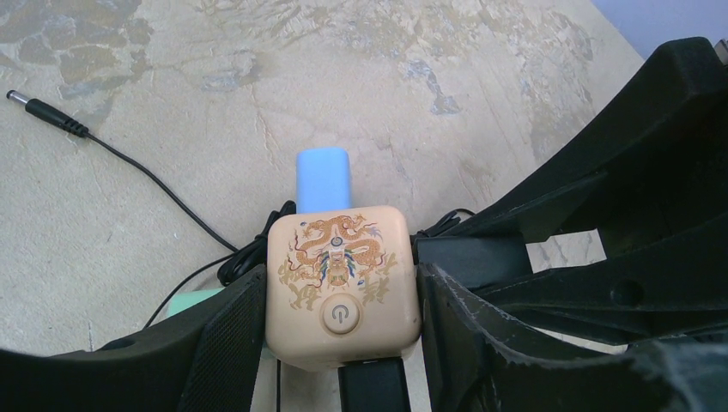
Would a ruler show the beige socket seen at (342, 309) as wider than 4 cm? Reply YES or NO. YES.
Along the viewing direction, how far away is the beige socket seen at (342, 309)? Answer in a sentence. The camera is separated from the beige socket seen at (342, 309) by 13.0 cm.
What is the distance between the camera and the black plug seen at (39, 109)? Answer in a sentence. The black plug seen at (39, 109) appears at a camera distance of 18.1 cm.
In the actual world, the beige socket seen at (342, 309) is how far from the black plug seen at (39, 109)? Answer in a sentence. A straight line from the beige socket seen at (342, 309) to the black plug seen at (39, 109) would be 18.4 cm long.
